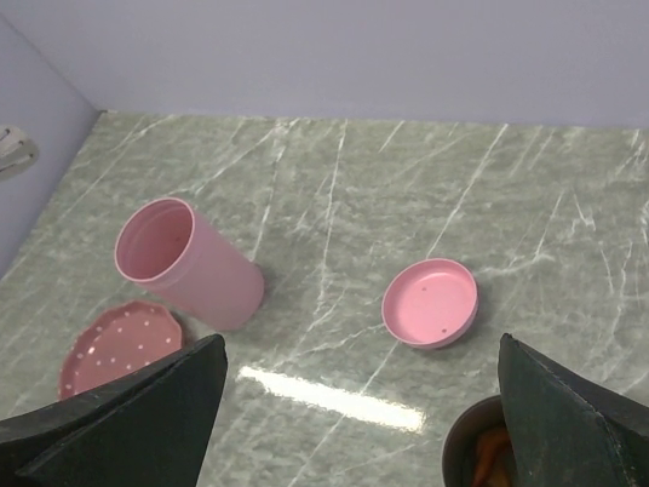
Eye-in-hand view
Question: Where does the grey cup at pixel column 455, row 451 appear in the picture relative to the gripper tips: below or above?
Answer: Below.

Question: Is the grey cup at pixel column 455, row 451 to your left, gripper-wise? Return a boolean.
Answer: False

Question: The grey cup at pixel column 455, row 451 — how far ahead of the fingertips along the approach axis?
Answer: 6 cm.

